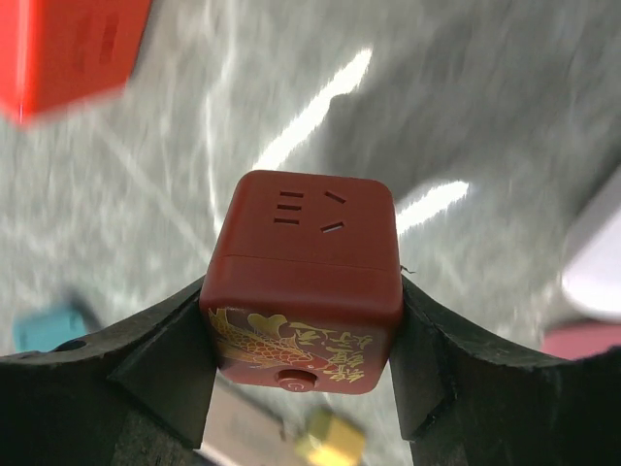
### I need the depth offset of pixel (603,115) relative to pixel (359,340), please.
0.028 meters

### Please give distance of pixel (480,85) from pixel (157,131).
0.161 meters

### I need to know which of pixel (69,298) and pixel (157,131) is farther from the camera.
pixel (69,298)

### Now determine: pixel (447,17) or pixel (319,82), which is farther from the camera?
pixel (319,82)

### Please compute the straight-line distance between pixel (359,340) and pixel (69,298).
0.352 meters

